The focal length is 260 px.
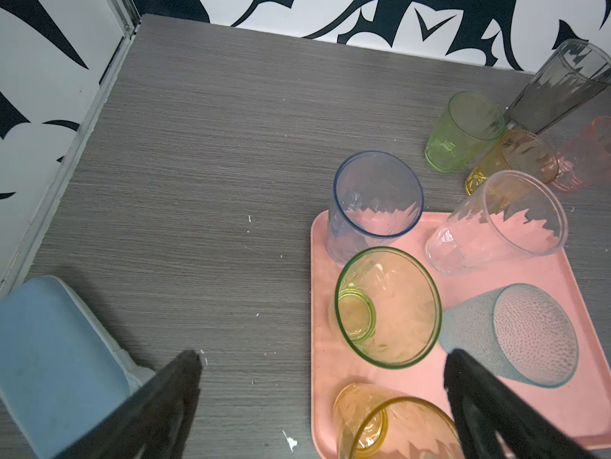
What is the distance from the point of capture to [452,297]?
0.339 m

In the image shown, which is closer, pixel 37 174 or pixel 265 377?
pixel 265 377

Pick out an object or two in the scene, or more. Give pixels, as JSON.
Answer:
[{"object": "yellow-green glass", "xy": [387, 306]}]

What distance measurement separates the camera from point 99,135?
15.37 inches

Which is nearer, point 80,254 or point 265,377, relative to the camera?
point 265,377

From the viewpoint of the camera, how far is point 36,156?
391 mm

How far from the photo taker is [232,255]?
0.343m

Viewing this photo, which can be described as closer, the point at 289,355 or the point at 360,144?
the point at 289,355

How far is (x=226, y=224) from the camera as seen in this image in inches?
14.02

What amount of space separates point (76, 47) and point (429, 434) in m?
0.676

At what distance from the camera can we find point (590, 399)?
30.5 cm

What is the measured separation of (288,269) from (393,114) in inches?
12.66

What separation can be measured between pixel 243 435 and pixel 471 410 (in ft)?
0.896

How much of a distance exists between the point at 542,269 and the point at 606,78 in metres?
0.269

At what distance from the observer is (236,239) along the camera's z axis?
35.0cm

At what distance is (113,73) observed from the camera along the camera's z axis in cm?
49.1

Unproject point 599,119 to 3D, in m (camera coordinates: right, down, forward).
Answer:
(0.450, -0.157, 0.356)

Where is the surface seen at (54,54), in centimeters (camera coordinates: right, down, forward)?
(-37.6, -24.7, 40.0)
